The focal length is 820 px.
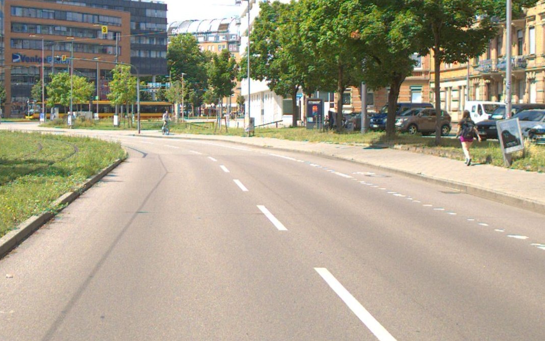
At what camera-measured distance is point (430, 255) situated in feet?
30.8

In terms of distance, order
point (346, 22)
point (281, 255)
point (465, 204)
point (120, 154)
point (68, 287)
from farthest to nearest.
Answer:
point (346, 22), point (120, 154), point (465, 204), point (281, 255), point (68, 287)

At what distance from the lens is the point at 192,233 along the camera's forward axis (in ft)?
34.8

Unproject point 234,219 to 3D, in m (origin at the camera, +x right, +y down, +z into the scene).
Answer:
(-0.56, 0.68, 12.00)

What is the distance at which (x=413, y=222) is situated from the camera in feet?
40.7

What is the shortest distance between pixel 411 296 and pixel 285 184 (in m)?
11.2

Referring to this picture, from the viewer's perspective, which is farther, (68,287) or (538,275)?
(538,275)

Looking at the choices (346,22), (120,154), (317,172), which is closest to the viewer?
(317,172)

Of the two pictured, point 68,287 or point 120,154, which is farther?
point 120,154

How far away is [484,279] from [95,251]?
399cm

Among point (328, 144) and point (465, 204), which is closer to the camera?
point (465, 204)

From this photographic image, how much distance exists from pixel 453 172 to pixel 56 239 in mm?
14114

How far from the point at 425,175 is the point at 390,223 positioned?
33.9 feet

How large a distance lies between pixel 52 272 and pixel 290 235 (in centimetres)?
391

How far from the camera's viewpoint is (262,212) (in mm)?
13058

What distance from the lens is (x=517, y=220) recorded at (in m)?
13.2

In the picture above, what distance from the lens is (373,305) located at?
680cm

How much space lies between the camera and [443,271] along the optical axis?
852 centimetres

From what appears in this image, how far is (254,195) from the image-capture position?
15.7m

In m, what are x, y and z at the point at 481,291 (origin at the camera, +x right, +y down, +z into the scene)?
(1.84, 1.02, 7.53)

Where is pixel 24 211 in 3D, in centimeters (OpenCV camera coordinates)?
(-342, 54, 1109)

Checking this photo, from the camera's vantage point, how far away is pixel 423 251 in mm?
9698

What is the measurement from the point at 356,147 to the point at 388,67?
19.0 feet
